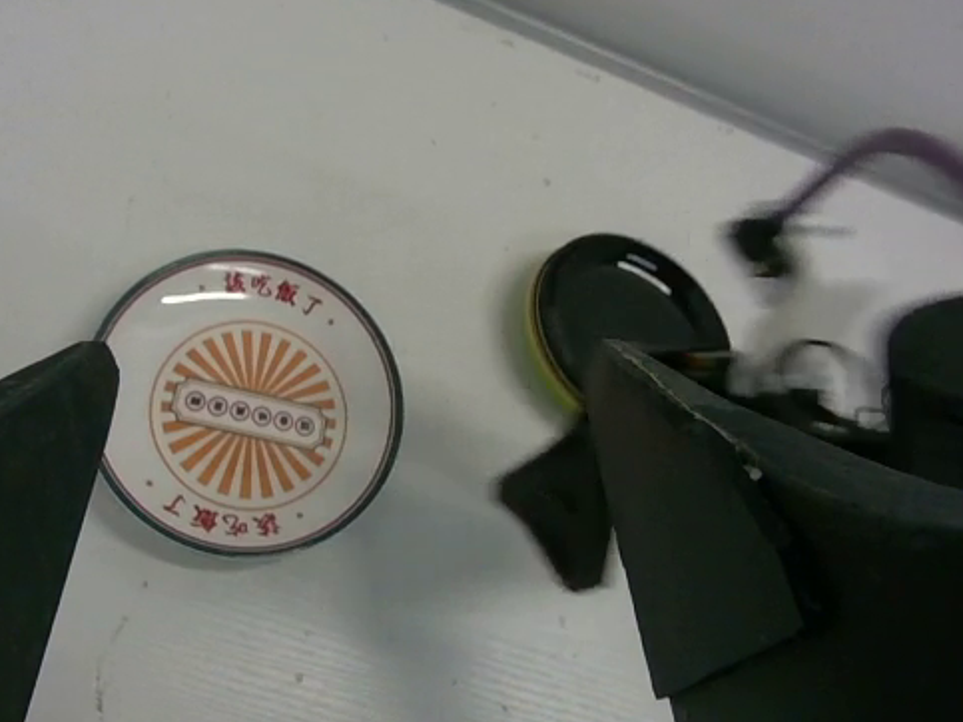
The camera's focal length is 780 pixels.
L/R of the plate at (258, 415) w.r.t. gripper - left
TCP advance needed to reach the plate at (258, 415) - 0.138 m
